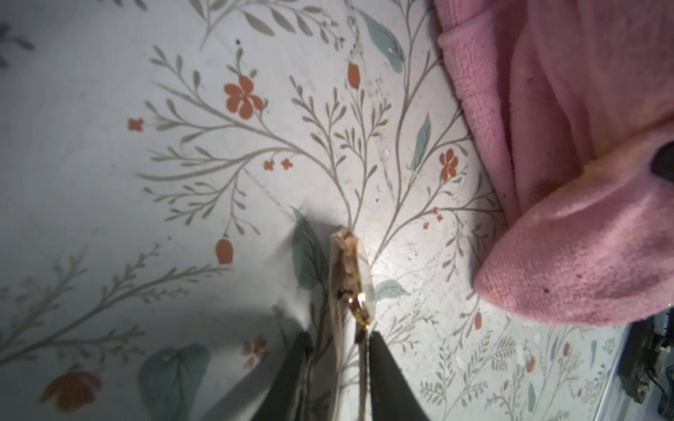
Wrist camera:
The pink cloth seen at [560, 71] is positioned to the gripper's right.
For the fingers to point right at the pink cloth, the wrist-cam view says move up.
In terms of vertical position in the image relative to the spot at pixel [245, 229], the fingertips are further down.
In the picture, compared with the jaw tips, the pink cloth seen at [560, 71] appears higher.
